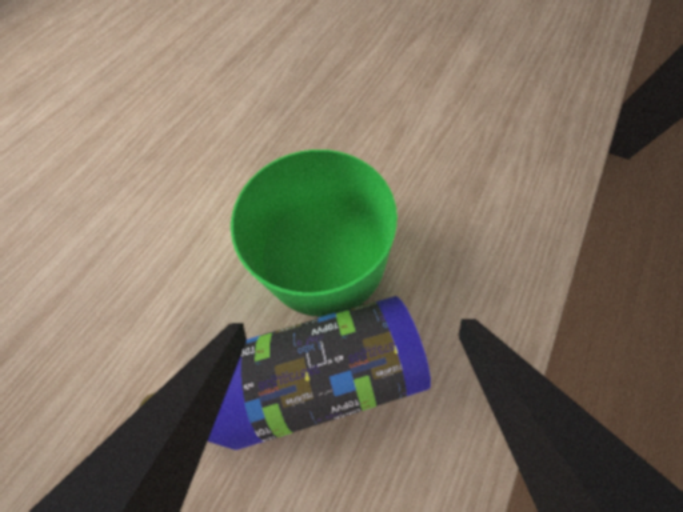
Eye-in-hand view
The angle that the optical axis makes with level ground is 67°.
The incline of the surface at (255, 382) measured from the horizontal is 3°.
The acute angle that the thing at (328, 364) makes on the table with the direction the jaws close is 15°.
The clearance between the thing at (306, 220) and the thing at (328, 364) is 0.004m.
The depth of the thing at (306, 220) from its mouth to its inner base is 0.063m.
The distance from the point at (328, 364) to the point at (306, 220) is 0.136m.
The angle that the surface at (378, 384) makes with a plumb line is 53°.
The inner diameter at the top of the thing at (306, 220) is 0.105m.
